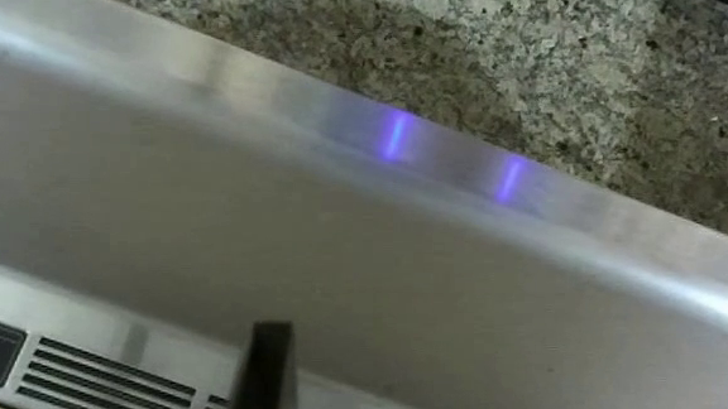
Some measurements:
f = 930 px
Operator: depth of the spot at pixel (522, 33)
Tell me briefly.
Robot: Approximately 113 cm.
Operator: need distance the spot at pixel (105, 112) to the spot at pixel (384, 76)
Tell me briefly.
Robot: My estimate is 70 cm.
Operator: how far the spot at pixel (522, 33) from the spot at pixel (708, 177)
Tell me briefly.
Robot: Somewhere around 29 cm.
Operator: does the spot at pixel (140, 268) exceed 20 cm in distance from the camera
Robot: Yes.
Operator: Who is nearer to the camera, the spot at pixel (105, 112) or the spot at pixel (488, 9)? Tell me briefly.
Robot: The spot at pixel (105, 112) is nearer the lens.
